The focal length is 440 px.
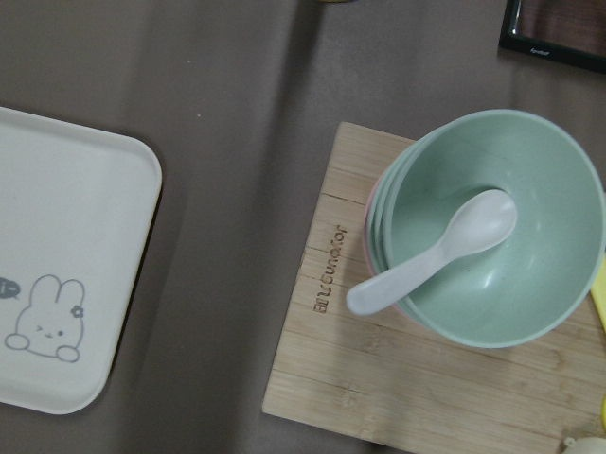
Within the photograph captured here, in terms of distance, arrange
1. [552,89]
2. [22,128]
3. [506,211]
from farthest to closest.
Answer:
1. [552,89]
2. [22,128]
3. [506,211]

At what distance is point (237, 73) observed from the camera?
374 millimetres

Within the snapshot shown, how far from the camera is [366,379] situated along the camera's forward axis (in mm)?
338

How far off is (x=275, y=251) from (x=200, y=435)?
15.4 cm

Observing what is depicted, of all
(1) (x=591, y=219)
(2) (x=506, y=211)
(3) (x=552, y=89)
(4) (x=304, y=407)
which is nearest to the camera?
(1) (x=591, y=219)

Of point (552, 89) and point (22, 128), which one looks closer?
point (22, 128)

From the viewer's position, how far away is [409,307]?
0.258m

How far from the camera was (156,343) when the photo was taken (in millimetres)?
346

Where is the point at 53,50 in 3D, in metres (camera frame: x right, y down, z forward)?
(-0.210, -0.147, 0.365)

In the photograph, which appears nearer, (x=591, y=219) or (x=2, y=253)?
(x=591, y=219)

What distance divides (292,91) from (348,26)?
0.260ft

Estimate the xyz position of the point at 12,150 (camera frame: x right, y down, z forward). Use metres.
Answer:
(-0.236, -0.061, 0.353)

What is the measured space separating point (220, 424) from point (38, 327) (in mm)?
160

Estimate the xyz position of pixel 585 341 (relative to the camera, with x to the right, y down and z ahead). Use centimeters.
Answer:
(22.9, 9.5, 35.4)

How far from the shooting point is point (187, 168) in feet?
1.189

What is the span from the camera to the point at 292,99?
1.228ft

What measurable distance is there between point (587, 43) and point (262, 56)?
0.284m

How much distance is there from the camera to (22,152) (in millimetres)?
354

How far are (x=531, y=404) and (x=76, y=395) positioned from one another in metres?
0.356

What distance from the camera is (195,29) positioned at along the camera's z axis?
376mm

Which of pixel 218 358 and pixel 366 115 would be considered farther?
pixel 366 115

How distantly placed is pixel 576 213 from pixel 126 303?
0.320 metres

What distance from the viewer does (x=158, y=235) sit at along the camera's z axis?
35.5 cm
